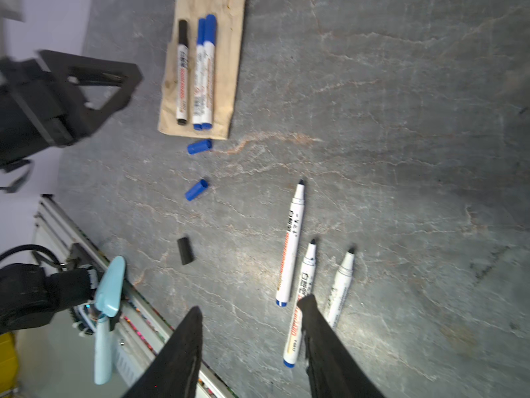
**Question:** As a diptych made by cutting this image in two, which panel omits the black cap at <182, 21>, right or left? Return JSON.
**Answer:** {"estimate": "right"}

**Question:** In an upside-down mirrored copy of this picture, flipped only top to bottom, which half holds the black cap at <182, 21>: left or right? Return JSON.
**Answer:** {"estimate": "left"}

